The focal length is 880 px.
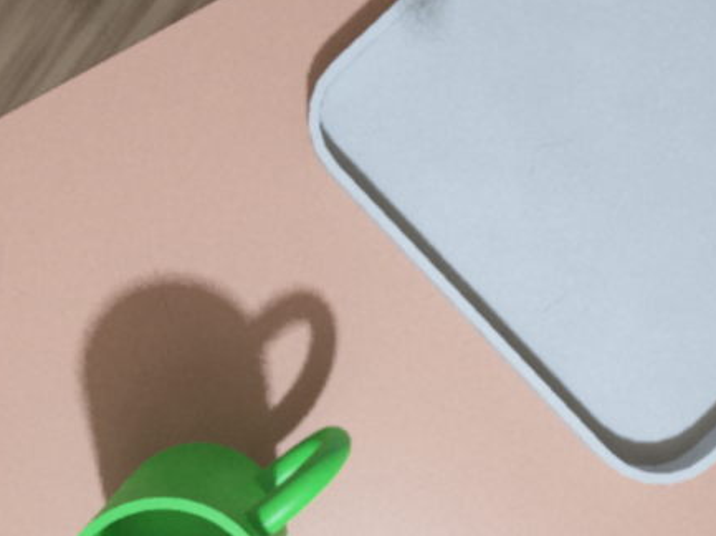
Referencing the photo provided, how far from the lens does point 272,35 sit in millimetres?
330

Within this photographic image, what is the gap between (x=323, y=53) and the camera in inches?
13.01

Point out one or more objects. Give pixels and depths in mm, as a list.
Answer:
- tray (609,149): 333 mm

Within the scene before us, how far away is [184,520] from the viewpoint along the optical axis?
12.71 inches

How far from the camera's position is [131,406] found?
326 millimetres

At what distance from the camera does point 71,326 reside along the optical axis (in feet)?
1.067

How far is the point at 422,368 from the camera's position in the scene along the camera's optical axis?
332 mm

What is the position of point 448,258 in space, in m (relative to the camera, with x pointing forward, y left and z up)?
(0.329, -0.034, 0.003)

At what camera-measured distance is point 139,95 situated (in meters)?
0.327

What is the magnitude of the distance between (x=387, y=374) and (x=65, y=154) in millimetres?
147

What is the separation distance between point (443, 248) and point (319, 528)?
113mm

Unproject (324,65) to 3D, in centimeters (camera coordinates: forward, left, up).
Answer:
(33.1, 1.2, 7.6)

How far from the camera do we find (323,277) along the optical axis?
33.0 centimetres
